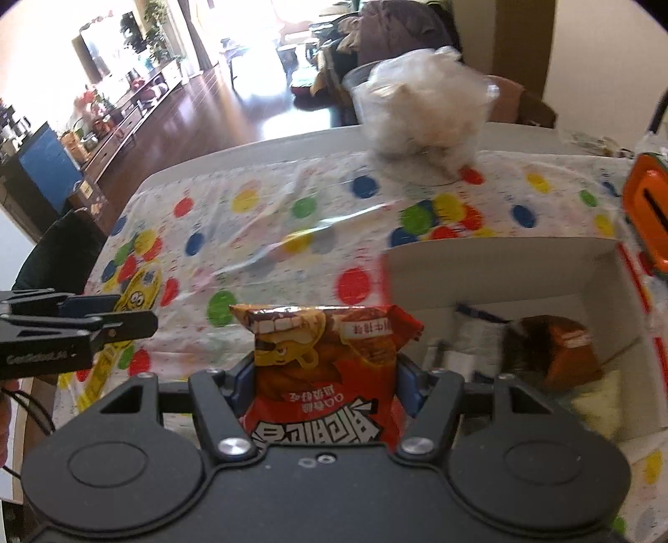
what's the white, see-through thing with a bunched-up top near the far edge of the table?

it's a plastic bag with stuff inside it.

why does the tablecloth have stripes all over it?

it doesn't have stripes, it's white with colorful polka dots.

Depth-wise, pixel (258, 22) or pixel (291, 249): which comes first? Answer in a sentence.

The closer one is pixel (291, 249).

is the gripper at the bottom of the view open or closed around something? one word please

closed

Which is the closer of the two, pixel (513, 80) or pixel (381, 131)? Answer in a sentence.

That's pixel (381, 131).

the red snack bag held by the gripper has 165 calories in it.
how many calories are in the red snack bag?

the red snack bag has 165 calories.

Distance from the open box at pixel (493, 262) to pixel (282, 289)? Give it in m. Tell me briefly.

Approximately 0.249 metres.

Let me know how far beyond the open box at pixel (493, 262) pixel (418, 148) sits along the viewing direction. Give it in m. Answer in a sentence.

It's 0.160 metres farther away.

